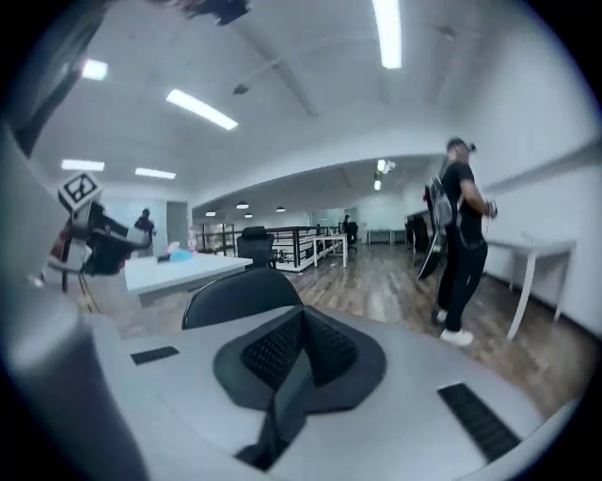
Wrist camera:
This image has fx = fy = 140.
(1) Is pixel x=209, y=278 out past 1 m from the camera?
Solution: no
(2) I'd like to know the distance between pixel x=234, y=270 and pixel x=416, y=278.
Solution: Best guess: 2.90 m.
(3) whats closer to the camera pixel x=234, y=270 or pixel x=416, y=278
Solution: Pixel x=234, y=270 is nearer the lens.
